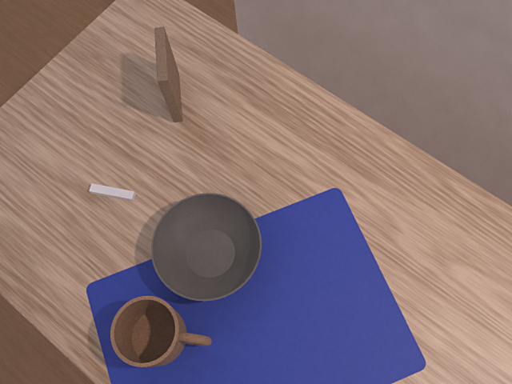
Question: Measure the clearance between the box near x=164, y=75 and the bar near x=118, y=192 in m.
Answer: 0.118 metres

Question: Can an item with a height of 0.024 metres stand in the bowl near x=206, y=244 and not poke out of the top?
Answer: Yes

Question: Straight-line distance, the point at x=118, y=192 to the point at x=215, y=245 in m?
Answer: 0.153 metres

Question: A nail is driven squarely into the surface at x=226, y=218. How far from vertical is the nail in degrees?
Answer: 45°

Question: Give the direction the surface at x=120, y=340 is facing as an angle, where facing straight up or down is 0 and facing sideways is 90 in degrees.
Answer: 88°

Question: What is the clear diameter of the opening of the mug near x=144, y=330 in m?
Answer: 0.068 metres

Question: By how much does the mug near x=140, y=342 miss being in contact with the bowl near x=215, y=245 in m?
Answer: 0.015 metres

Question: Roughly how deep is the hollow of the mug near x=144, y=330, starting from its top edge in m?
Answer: 0.064 metres

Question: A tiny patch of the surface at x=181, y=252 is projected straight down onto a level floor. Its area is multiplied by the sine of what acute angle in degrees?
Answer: 49°

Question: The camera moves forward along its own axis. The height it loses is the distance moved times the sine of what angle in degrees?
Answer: 69°

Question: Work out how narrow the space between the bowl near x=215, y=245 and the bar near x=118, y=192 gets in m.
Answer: 0.073 metres

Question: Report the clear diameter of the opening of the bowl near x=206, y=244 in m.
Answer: 0.131 metres

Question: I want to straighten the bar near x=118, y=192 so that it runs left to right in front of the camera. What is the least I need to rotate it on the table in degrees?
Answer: 12°

